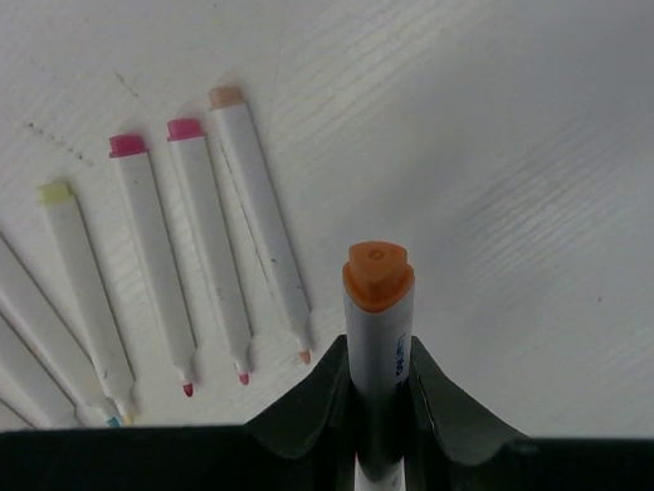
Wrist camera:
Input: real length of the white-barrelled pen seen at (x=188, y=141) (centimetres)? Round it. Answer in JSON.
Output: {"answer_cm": 11}
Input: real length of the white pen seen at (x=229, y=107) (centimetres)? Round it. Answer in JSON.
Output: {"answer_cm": 12}
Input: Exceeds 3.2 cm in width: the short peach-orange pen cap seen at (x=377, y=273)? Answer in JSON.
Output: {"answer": false}
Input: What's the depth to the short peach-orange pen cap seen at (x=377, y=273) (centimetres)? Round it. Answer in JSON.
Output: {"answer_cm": 9}
